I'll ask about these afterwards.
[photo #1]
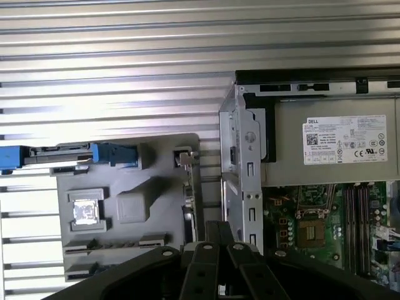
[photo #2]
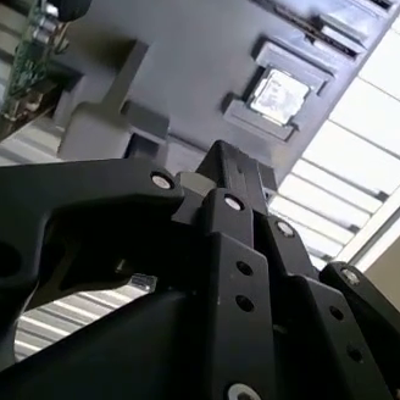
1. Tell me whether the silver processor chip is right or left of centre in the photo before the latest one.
left
